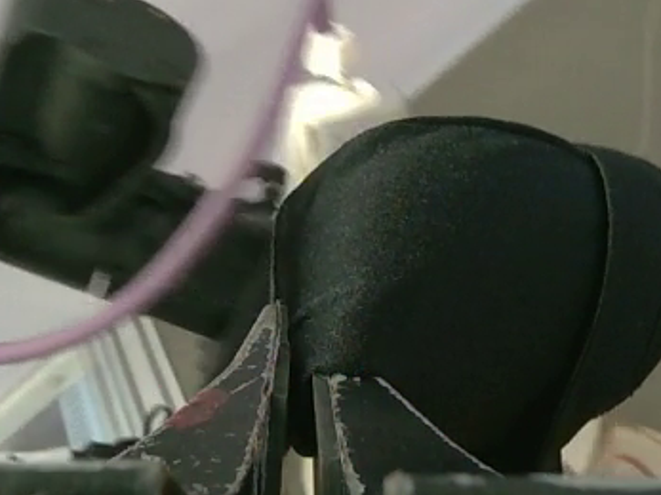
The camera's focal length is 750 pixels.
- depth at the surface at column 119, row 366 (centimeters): 76.7
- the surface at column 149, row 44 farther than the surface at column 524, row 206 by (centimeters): 12.2
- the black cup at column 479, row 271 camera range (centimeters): 13.6
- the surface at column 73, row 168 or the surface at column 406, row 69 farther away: surface at column 406, row 69
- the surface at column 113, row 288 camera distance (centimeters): 30.1
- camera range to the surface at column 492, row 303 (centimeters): 13.6
